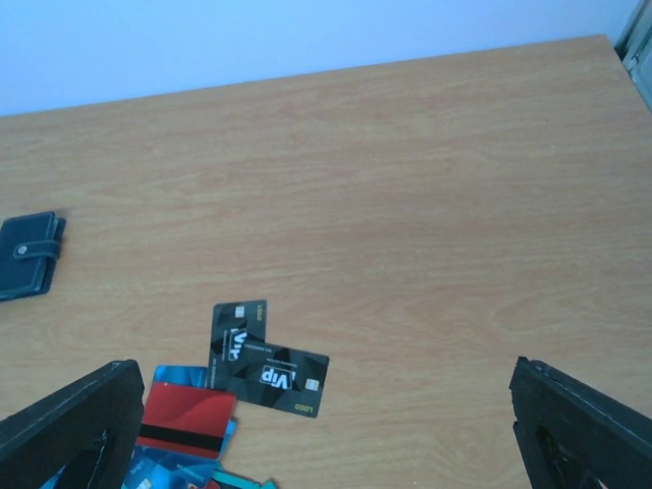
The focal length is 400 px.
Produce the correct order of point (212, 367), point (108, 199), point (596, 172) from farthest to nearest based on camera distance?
point (108, 199)
point (596, 172)
point (212, 367)

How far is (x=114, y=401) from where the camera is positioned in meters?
0.083

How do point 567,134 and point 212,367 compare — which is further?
point 567,134

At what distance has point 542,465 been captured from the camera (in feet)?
0.265

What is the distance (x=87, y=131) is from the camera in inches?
22.76

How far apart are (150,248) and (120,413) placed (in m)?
0.402

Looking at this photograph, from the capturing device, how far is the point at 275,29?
514mm

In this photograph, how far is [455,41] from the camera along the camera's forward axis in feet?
1.744

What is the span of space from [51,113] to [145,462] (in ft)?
1.795

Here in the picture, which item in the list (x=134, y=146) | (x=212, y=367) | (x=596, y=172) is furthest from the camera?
(x=134, y=146)

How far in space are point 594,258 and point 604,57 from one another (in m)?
0.292

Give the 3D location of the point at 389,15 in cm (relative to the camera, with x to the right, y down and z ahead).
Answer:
(8.4, -28.5, 50.2)

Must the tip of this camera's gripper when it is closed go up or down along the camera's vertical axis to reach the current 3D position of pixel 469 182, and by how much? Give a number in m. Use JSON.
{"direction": "up", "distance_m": 0.098}

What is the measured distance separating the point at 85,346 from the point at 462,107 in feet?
1.650

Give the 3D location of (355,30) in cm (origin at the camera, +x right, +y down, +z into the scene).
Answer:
(4.2, -27.5, 51.7)

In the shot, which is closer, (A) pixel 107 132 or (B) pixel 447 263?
(B) pixel 447 263

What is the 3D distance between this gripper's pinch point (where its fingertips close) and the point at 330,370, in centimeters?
27.5

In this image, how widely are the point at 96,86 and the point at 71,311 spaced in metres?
0.349

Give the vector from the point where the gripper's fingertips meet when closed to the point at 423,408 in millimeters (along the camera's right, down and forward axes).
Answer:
(83, 104, 236)

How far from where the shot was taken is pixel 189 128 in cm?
54.7

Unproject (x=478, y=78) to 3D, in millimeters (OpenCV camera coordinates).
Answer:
(200, -209, 511)

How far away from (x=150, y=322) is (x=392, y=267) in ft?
0.829

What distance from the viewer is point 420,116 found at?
0.493 metres

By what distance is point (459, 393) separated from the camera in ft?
1.091

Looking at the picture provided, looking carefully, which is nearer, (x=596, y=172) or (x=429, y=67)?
(x=596, y=172)

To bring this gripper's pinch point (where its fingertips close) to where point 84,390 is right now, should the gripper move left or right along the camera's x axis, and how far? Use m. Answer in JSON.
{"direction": "left", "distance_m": 0.046}

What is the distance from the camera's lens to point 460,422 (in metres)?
0.322
